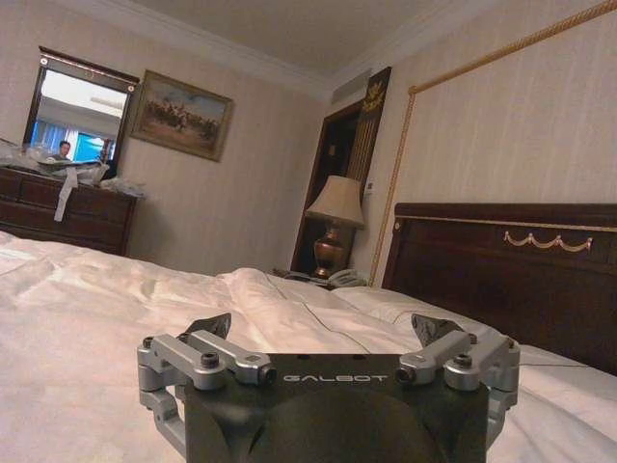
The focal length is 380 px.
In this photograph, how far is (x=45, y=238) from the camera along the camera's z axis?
109.08 inches

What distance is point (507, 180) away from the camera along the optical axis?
1.699 metres

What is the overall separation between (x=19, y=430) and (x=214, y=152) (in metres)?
3.435

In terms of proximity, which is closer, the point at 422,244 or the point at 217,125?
the point at 422,244

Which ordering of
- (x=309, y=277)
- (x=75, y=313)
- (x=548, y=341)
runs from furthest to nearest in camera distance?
(x=309, y=277)
(x=548, y=341)
(x=75, y=313)

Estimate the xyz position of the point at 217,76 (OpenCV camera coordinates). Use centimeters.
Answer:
(-82.9, -151.6, 361.4)

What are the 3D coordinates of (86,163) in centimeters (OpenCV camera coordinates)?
(-170.6, -55.7, 294.4)

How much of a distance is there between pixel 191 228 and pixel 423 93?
7.793 ft

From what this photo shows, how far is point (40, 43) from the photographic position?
3.084m

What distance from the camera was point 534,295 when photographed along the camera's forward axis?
141.5cm

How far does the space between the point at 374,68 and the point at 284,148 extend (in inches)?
47.14

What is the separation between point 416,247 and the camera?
2106 mm

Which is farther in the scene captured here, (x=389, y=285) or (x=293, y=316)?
(x=389, y=285)

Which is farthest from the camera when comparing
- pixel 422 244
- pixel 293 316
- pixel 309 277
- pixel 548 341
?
pixel 309 277

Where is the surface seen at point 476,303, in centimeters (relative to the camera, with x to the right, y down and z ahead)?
(76.6, 30.6, 166.5)

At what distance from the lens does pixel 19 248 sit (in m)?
1.336

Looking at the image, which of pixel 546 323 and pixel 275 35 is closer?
pixel 546 323

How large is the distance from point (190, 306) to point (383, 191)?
6.098ft

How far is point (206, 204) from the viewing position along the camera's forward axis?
12.065 feet

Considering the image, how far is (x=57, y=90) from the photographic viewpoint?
310.4cm

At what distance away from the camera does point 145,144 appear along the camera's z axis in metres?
3.430

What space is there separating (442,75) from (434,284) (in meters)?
1.279

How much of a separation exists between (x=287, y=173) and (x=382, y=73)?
1.406 meters
